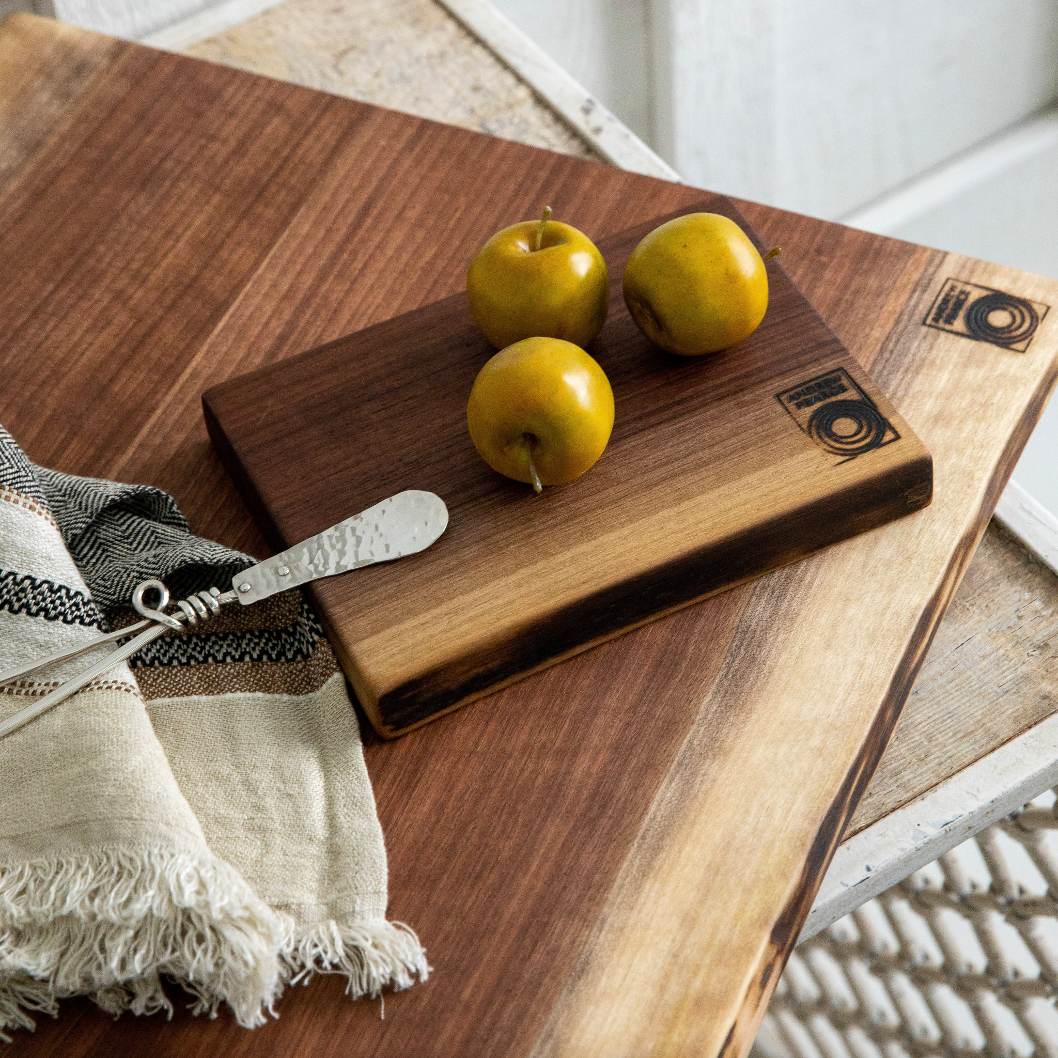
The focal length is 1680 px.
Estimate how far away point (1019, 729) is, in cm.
56.7
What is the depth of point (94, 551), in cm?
56.1
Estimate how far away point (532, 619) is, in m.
0.532
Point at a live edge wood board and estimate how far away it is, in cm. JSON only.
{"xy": [584, 539], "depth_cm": 54.8}
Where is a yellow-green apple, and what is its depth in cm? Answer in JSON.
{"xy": [696, 284], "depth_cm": 56.1}
